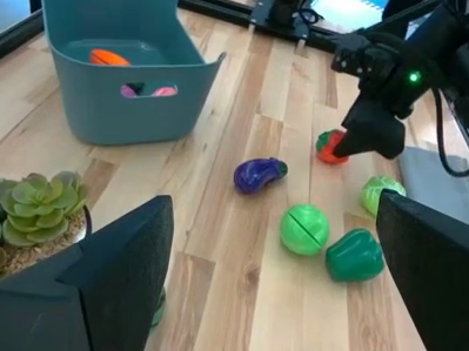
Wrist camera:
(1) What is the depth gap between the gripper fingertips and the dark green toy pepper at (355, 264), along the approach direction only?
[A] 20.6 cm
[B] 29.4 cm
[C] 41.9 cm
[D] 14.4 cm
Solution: [A] 20.6 cm
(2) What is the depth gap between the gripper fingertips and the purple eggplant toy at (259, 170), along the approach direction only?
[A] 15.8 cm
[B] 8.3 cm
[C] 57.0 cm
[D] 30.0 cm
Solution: [D] 30.0 cm
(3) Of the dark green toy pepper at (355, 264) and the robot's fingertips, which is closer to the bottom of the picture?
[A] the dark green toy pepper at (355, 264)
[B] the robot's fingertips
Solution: [A] the dark green toy pepper at (355, 264)
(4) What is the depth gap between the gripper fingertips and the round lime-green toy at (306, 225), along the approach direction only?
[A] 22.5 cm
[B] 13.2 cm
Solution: [A] 22.5 cm
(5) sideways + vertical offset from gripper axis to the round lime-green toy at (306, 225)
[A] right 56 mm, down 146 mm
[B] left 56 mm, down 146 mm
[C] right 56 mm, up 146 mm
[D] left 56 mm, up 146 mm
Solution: [A] right 56 mm, down 146 mm
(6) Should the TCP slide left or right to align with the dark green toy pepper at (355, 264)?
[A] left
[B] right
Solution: [B] right
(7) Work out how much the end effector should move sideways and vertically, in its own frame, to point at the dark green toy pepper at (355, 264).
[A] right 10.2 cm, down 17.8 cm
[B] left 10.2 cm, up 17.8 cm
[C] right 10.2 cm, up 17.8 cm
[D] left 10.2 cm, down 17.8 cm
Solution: [A] right 10.2 cm, down 17.8 cm
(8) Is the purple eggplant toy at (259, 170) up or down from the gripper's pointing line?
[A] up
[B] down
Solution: [B] down
